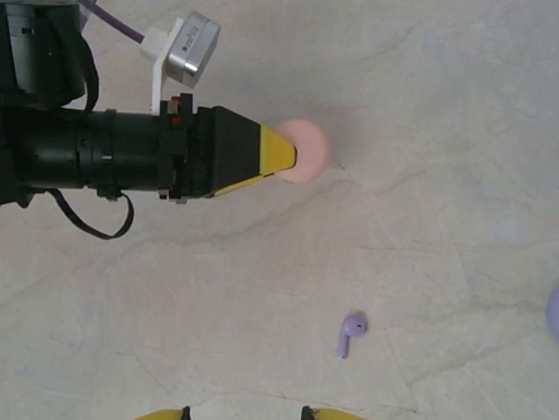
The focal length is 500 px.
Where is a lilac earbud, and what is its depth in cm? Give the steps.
Location: (353, 327)
Opposite edges: (339, 347), (363, 314)
Apparent size = √((363 − 339)² + (347 − 314)²) = 41 px
Real size ≈ 3.0 cm
Distance from the camera = focal length × real size ÷ apparent size = 500 × 3.0 ÷ 41 = 36.6 cm
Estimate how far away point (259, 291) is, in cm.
42.1
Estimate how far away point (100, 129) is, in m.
0.33
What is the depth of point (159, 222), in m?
0.52
